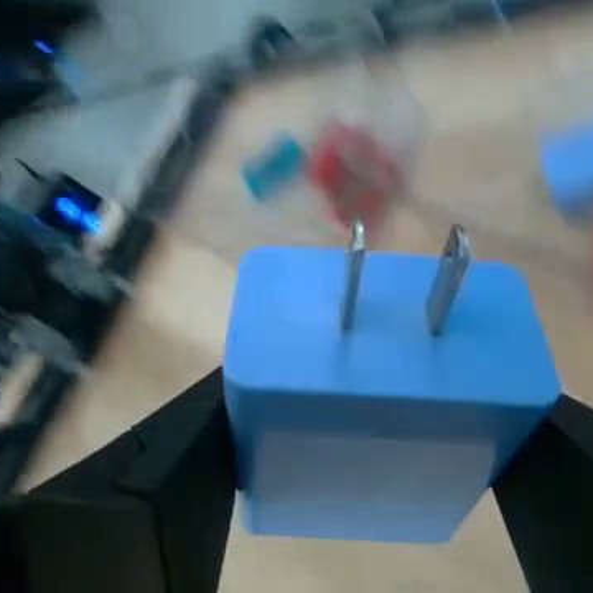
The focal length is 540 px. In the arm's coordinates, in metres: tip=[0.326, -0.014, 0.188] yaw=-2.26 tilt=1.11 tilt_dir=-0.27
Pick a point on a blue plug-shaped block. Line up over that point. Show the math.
Blue plug-shaped block: pixel (392, 387)
Where the gripper would land: (367, 383)
Gap right in the picture ≈ 0.021 m
Gap up in the picture ≈ -0.015 m
Picture right, in the arm's axes = (cos(yaw), sin(yaw)) = (cos(-2.26), sin(-2.26)) = (-0.636, -0.772)
Picture up, in the arm's axes = (-sin(yaw), cos(yaw)) = (0.772, -0.636)
Move = gap right * picture right + gap up * picture up = 0.021 * (-0.636, -0.772) + (-0.015) * (0.772, -0.636) = (-0.025, -0.007) m
New position = tip + move = (0.326, -0.014) + (-0.025, -0.007) = (0.301, -0.021) m
Length of the move = sqrt((-0.025)^2 + (-0.007)^2) = 0.026 m
Lined up already (within 0.02 m)? 0.026 >= 0.02, so no
